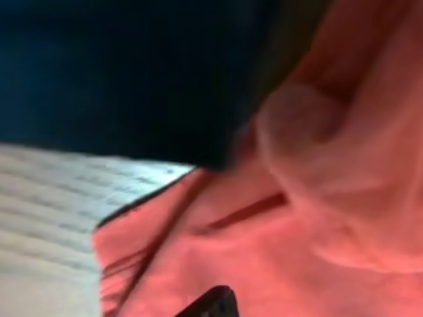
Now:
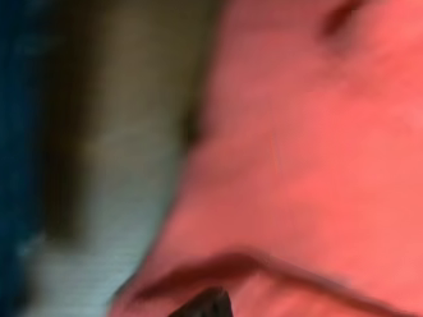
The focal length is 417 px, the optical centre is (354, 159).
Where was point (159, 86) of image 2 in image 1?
out of view
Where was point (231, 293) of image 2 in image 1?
out of view
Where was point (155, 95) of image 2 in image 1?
out of view
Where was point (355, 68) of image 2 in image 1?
out of view
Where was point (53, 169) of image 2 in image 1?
out of view
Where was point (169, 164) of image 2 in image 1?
out of view
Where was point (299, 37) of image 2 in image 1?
out of view
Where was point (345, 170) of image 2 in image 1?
out of view
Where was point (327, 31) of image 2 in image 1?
out of view
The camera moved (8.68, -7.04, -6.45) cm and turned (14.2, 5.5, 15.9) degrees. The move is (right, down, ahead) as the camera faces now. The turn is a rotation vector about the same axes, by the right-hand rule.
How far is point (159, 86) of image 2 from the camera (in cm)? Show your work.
Match in image 1: out of view, so can't triangulate
Depth ≈ 20.6 cm
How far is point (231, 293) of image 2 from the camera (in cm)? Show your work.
Match in image 1: out of view, so can't triangulate
Depth ≈ 22.3 cm
